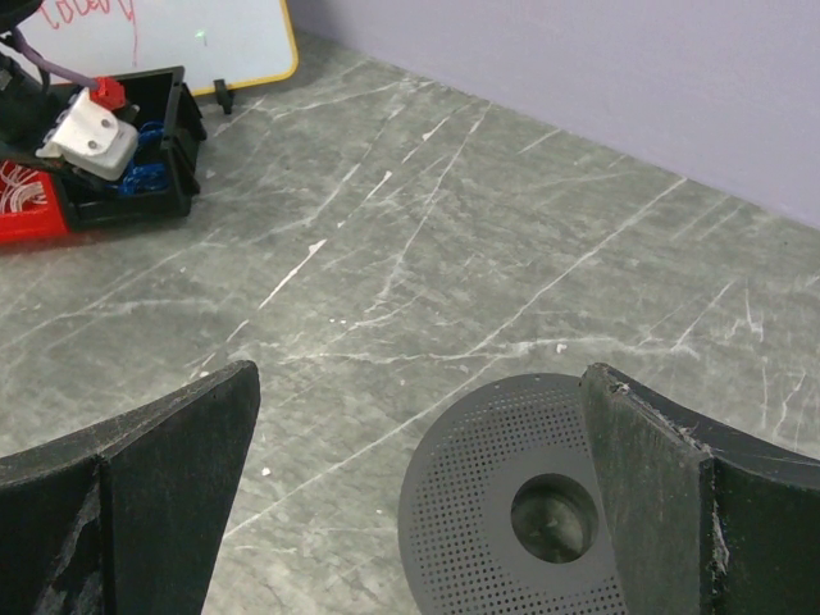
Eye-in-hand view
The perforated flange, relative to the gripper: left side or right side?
right
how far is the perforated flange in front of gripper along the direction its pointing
94 mm
